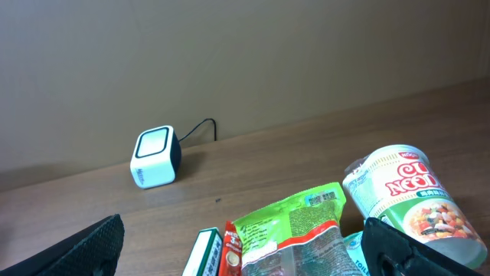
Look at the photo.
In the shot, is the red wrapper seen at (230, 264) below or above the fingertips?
below
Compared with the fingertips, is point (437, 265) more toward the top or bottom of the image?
bottom
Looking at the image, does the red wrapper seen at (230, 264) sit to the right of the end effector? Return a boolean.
false
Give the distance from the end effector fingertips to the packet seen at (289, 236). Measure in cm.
19.0 centimeters
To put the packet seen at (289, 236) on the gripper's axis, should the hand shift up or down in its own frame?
down
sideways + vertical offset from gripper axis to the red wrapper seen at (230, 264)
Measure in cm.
1.4 centimeters to the left, 18.0 centimeters down
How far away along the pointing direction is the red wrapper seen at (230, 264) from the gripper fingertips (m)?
0.126 meters
